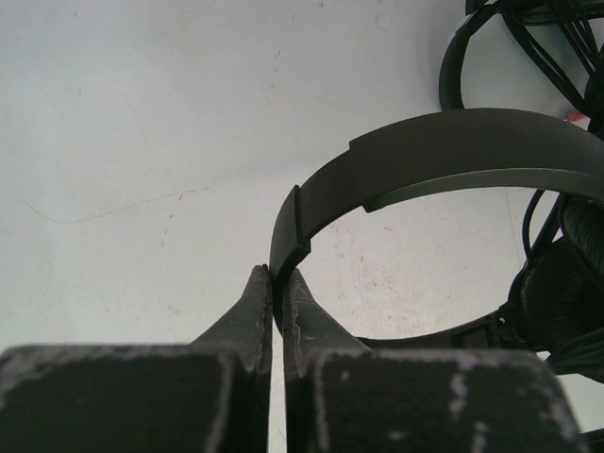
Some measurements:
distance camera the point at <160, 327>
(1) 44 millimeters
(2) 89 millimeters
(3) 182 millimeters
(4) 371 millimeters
4
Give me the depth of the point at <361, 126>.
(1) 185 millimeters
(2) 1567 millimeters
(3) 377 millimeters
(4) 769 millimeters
3
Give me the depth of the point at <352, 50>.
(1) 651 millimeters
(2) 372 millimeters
2
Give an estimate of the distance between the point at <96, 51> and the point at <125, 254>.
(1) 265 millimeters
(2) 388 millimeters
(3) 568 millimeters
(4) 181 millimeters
4
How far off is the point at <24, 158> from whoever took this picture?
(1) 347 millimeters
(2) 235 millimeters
1
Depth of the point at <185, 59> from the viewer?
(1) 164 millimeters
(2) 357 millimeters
2
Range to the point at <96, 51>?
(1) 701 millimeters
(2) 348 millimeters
2
